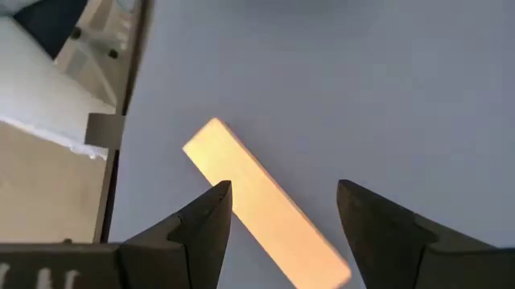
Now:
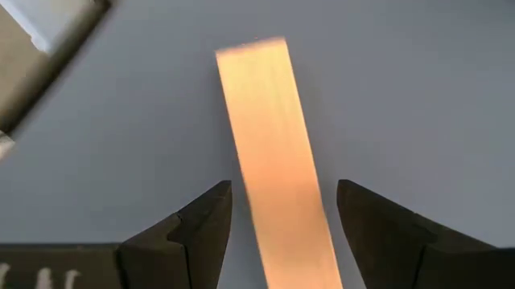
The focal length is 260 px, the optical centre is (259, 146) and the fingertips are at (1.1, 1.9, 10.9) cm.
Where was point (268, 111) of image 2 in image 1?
[234, 171]
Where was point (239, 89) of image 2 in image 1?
[207, 163]
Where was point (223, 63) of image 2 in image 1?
[189, 152]
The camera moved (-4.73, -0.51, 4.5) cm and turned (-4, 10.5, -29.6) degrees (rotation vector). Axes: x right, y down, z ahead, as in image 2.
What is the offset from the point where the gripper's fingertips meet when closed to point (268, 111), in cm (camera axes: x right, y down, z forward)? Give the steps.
Same point in image 1: (234, 171)
Lens distortion: small
Corrected for the turn = (234, 171) rotated by (4, -10.5, 29.6) degrees = (182, 126)
Disparity in x = 182 - 268 = -86 px
Pixels from centre = 182 - 259 = -77 px
Depth = (focal length * move right - pixels from centre * move ahead) / disparity = (260 * (-4.73) - (-77) * 4.5) / (-86) = (-1229.8 - (-346.5)) / (-86) = -883.3 / (-86) = 10.3 cm
Right of the camera = (x - centre x) * depth / focal length = (268 - 259) * 10.3 / 260 = 0.4 cm
Down from the camera = (y - centre y) * depth / focal length = (111 - 146) * 10.3 / 260 = -1.4 cm
From the fingertips = (right, down, depth) - fingertips = (0.4, -1.4, 10.3) - (1.1, 1.9, 10.9) = (-0.7, -3.3, -0.6) cm
Between the fingers? no
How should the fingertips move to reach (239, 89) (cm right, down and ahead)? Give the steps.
Same point in image 1: (207, 163)
Lens distortion: small
Corrected for the turn = (207, 163) rotated by (4, -10.5, 29.6) degrees = (160, 104)
Disparity in x = 160 - 239 = -79 px
Pixels from centre = 160 - 259 = -99 px
Depth = (focal length * move right - pixels from centre * move ahead) / disparity = (260 * (-4.73) - (-99) * 4.5) / (-79) = (-1229.8 - (-445.5)) / (-79) = -784.3 / (-79) = 9.9 cm
Right of the camera = (x - centre x) * depth / focal length = (239 - 259) * 9.9 / 260 = -0.8 cm
Down from the camera = (y - centre y) * depth / focal length = (89 - 146) * 9.9 / 260 = -2.2 cm
From the fingertips = (right, down, depth) - fingertips = (-0.8, -2.2, 9.9) - (1.1, 1.9, 10.9) = (-1.9, -4.1, -1.0) cm
Between the fingers? no
